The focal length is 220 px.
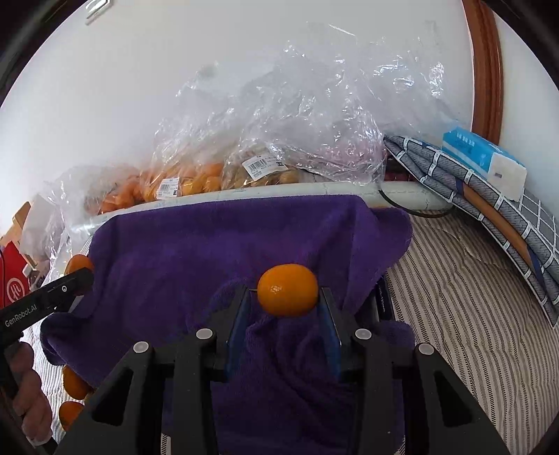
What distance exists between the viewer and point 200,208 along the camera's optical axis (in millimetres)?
224

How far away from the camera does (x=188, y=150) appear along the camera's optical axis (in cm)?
31.9

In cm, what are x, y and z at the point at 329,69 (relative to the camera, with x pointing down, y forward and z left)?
(-19.4, 18.8, -5.4)

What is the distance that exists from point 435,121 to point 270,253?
0.200 meters

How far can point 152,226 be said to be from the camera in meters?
0.234

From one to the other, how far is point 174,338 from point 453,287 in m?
0.241

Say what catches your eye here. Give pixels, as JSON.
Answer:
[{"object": "folded grey checked cloth", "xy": [489, 196]}, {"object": "blue tissue pack", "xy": [486, 158]}]

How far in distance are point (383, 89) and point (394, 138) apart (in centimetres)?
8.0

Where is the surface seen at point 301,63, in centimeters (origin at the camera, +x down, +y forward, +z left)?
(-21.3, 19.8, -2.2)

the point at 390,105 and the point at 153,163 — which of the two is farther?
the point at 153,163

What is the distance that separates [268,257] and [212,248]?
0.064 m

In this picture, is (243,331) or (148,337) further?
(148,337)

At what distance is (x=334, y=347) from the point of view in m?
0.071

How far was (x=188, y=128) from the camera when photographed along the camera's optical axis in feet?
1.010

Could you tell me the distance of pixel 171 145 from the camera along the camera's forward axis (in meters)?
0.318

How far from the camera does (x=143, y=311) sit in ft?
0.532

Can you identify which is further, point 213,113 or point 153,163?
point 153,163

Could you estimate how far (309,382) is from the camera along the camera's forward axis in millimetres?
108
